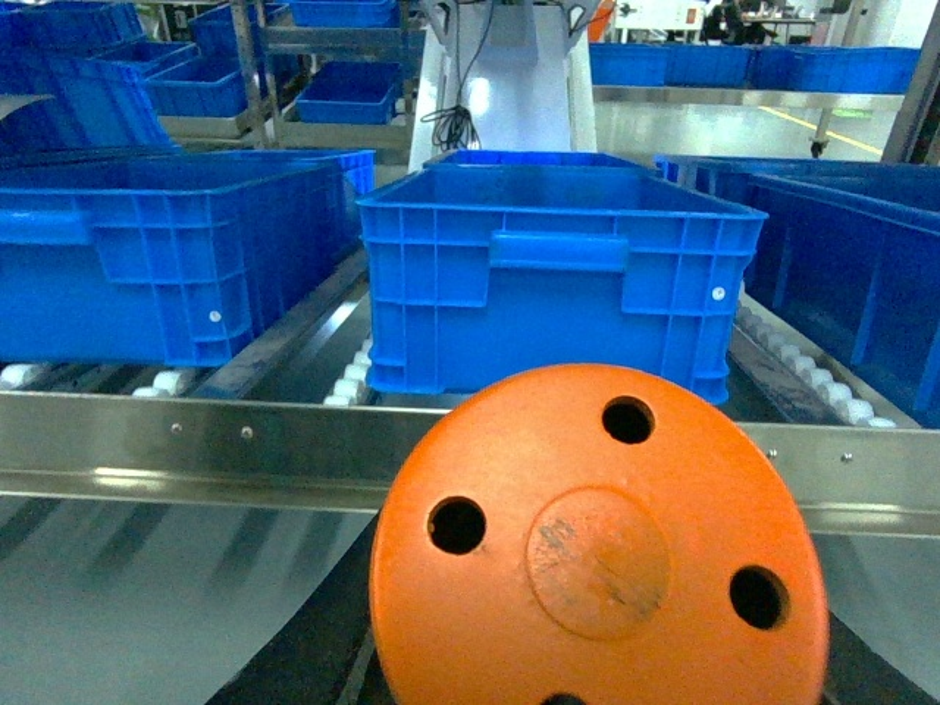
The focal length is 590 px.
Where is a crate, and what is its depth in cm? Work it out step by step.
Location: (544, 281)
Edges: (368, 270), (740, 281)
Apparent size = √((740 − 368)² + (281 − 270)²) = 372 px
Physical size ≈ 29.2 cm
Distance = focal length × physical size / apparent size = 590 × 29.2 / 372 = 46.3 cm
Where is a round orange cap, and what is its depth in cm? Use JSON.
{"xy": [595, 551], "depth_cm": 7.1}
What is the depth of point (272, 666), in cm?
6.8
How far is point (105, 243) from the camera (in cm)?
49.8
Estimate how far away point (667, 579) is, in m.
0.070
